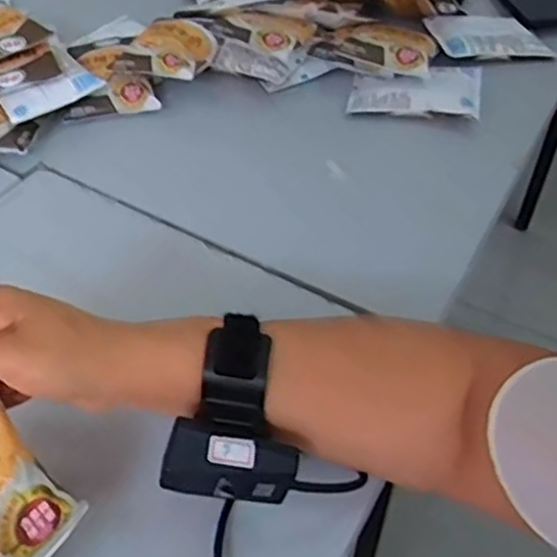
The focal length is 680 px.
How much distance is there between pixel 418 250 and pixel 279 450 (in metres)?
0.357

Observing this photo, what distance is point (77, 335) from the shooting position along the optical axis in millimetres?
366

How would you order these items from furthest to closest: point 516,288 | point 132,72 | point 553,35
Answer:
point 516,288 → point 553,35 → point 132,72

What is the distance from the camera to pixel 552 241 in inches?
80.23

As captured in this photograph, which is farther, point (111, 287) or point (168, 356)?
point (111, 287)

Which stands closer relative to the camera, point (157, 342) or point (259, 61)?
point (157, 342)

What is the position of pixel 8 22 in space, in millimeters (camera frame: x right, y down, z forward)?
(-287, -271, 685)

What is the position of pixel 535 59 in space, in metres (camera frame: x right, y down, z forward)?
(0.285, -0.243, 0.747)

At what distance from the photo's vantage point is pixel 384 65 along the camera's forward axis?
0.692 metres

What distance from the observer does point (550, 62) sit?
754 millimetres

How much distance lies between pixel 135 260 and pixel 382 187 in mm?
267

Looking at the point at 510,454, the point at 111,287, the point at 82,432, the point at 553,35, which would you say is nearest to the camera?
the point at 510,454

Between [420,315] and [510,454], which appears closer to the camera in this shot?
[510,454]

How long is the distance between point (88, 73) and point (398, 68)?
12.50 inches

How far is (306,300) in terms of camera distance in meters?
0.532

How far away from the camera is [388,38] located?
710mm

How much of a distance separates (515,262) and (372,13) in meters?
1.435

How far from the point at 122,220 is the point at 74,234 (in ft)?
0.137

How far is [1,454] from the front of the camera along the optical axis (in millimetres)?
352

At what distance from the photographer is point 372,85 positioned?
0.708 metres

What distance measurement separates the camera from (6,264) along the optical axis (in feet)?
1.803

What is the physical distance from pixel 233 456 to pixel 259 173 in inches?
15.21

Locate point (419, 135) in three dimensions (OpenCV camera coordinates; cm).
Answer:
(14.1, -14.4, 67.6)
